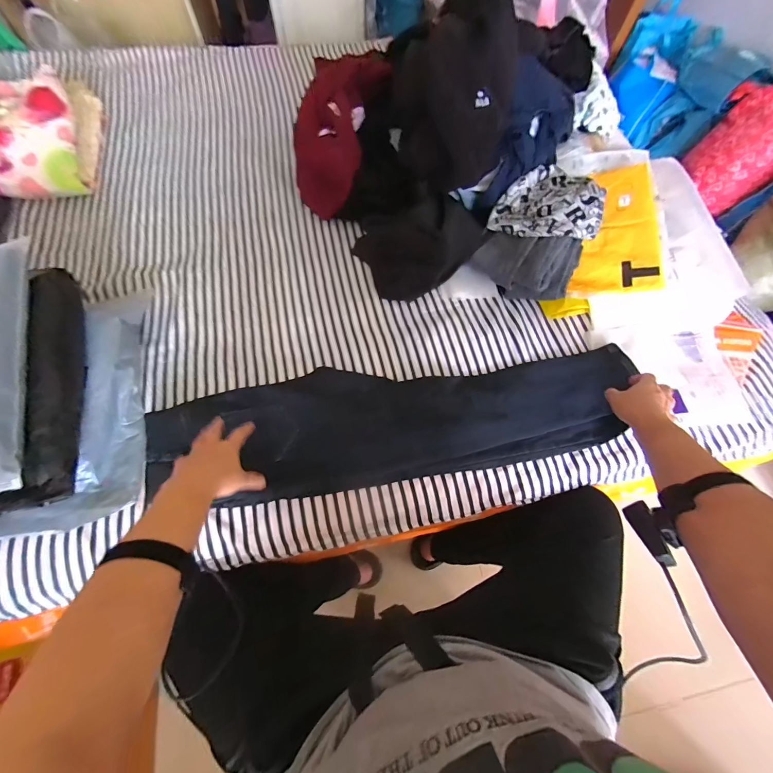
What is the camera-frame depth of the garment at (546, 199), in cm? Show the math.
Edge pixels: (492, 209), (604, 209)
True size across the line of sight: about 23.9 cm
Size in the image = 604 - 492 = 112 px
Focal length: about 330 px
Distance from the camera = focal length * true size / size in the image = 330 * 23.9 / 112 = 70.4 cm
